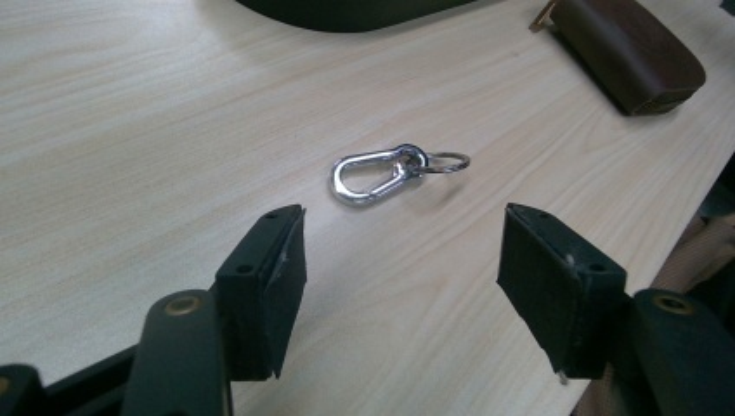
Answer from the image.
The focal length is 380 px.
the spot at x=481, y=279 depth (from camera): 16.6 cm
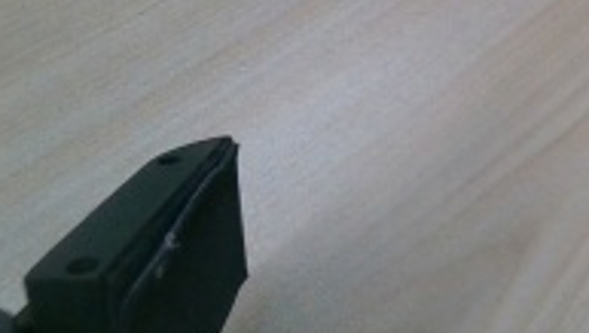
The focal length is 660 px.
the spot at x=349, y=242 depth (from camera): 13.8 cm
